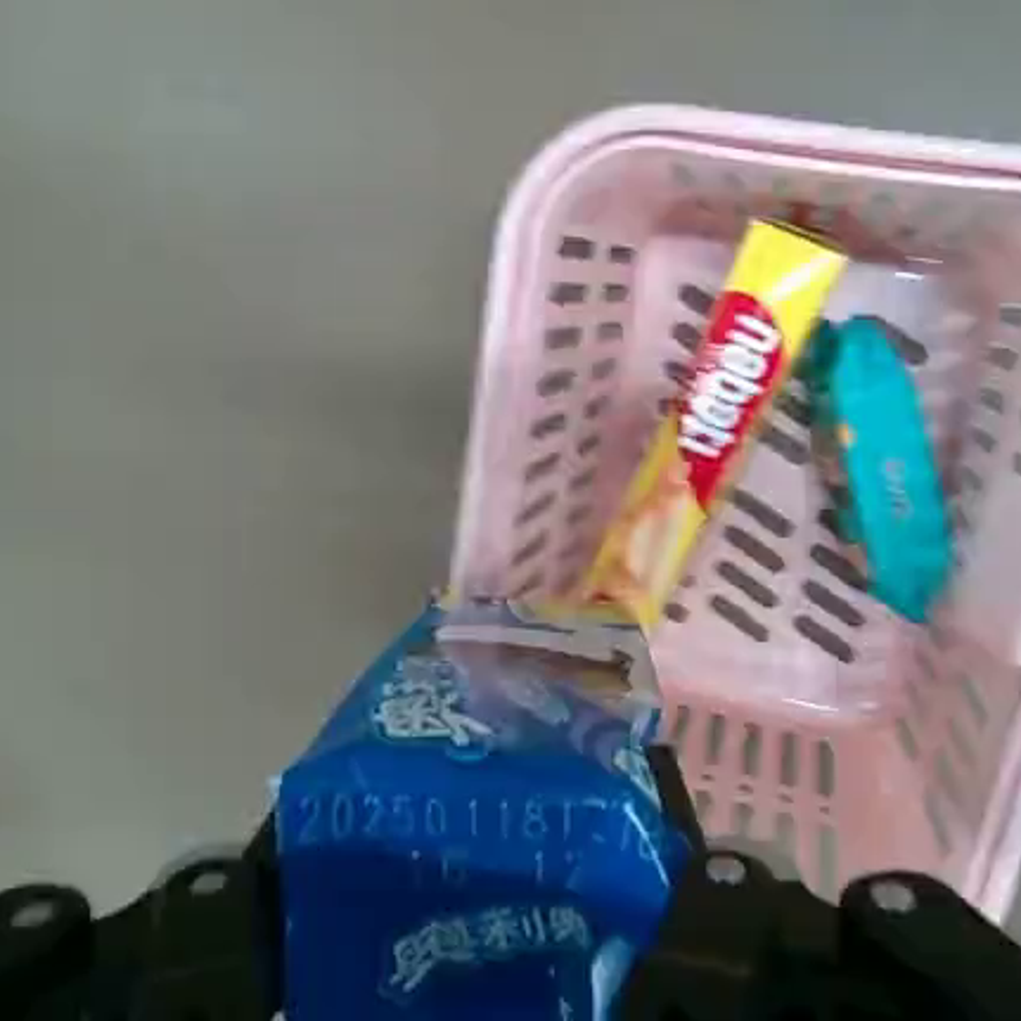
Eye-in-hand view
For the teal snack at (882, 463), the width is 1.5 in.
The direct distance between the teal snack at (882, 463) and the yellow snack at (709, 446) works out to 3.4 in.
Looking at the yellow snack at (709, 446) and the blue snack at (479, 820), the camera sits closer to the blue snack.
Taking depth into account, the pink basket at (572, 290) and the blue snack at (479, 820) are 9.5 in apart.
